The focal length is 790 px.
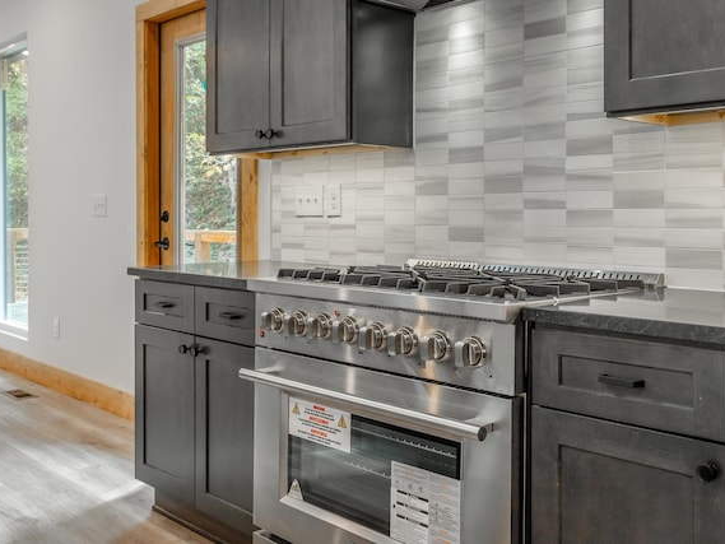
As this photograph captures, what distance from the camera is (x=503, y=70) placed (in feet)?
8.03

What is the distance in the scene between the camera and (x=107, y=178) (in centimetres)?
427

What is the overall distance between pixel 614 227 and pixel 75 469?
241cm

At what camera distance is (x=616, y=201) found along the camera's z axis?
220 cm

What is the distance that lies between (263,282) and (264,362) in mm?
240

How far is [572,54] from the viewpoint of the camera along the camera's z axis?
228 centimetres

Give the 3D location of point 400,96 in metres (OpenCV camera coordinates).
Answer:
(0.13, -0.60, 2.68)

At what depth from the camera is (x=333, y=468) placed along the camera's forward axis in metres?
2.10

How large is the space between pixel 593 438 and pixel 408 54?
5.27ft

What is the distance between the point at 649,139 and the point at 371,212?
109 centimetres

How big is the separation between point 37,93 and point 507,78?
138 inches

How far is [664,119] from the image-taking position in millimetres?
2019

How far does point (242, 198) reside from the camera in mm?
3467

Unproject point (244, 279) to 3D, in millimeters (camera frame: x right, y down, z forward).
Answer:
(-354, 23, 2368)

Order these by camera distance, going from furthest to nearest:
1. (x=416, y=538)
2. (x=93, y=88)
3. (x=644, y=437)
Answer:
(x=93, y=88) → (x=416, y=538) → (x=644, y=437)

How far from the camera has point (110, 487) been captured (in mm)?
3117

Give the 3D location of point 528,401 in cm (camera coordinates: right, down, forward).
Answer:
(35, 27, 165)

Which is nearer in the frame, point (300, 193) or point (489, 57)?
point (489, 57)

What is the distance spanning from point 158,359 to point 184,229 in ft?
4.10

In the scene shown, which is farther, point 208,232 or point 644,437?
point 208,232

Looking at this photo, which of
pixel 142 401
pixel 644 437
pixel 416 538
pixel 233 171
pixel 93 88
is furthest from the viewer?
pixel 93 88

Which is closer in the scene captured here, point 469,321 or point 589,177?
point 469,321

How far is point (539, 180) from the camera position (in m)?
2.37
